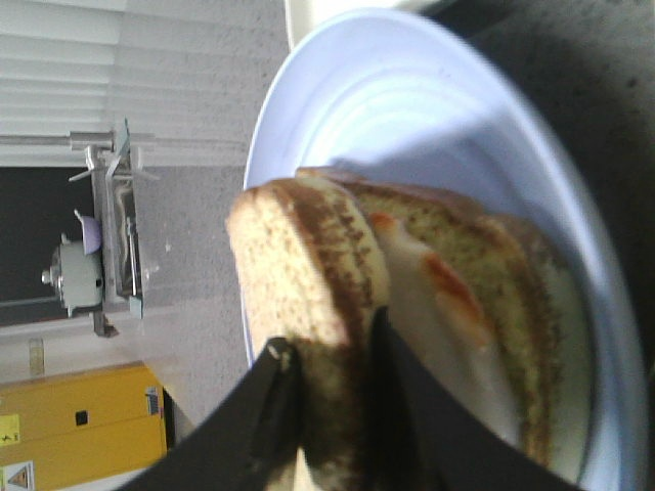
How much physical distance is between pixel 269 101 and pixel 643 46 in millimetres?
151

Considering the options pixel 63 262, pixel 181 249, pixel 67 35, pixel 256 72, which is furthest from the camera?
pixel 63 262

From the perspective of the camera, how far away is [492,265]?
0.124 metres

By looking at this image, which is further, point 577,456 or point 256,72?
point 256,72

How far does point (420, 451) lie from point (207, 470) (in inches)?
1.12

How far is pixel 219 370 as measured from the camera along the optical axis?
18.07 inches

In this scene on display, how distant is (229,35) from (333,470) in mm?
351

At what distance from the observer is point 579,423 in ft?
0.376

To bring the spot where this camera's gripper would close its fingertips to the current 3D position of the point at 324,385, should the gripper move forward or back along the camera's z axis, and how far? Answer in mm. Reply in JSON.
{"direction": "back", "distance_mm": 22}

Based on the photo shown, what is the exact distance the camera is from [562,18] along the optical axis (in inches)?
5.26

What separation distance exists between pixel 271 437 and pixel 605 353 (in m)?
0.071

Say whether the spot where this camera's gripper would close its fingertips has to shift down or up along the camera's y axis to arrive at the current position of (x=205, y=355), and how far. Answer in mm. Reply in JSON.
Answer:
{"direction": "down", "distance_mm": 89}

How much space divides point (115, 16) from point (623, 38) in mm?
954

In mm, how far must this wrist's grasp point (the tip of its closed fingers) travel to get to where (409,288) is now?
28

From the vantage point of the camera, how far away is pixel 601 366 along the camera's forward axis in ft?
0.353

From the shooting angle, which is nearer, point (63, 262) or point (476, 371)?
point (476, 371)

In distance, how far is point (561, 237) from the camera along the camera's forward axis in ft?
0.403

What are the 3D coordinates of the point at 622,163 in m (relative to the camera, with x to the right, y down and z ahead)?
(0.071, -0.017, 0.121)

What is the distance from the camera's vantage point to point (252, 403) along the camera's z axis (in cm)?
8.3

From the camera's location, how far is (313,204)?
0.354 feet

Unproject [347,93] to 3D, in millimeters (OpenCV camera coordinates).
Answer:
(9, -57, 205)

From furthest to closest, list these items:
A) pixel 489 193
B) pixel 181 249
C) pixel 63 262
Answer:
pixel 63 262
pixel 181 249
pixel 489 193

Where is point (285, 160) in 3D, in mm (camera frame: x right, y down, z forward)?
(-20, -37, 251)

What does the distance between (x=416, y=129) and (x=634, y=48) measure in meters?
0.074

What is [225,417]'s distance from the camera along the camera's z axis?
3.14 inches

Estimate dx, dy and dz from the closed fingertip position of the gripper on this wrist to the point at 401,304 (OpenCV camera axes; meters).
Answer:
(0.016, -0.014, 0.010)
